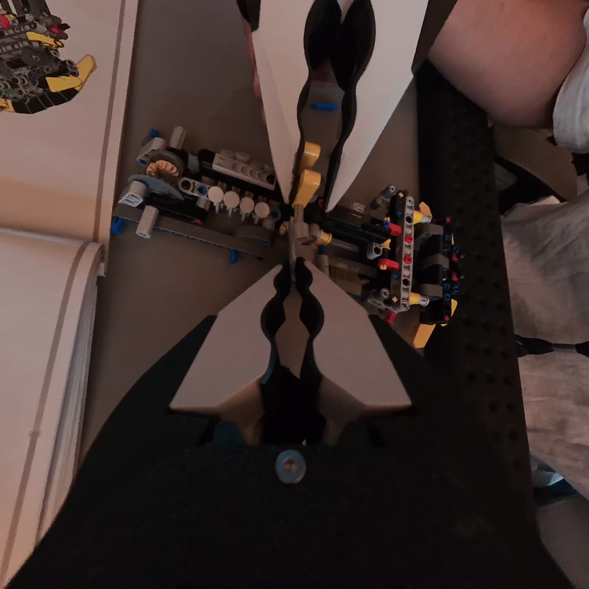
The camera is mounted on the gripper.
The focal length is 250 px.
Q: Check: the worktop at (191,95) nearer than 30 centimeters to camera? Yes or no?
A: yes
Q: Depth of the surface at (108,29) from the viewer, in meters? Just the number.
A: 0.157
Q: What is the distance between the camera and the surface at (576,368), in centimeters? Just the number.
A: 23.3
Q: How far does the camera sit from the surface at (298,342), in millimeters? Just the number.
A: 170
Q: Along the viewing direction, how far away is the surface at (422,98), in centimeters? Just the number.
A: 27.6
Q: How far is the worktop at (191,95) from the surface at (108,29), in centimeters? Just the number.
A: 5.8
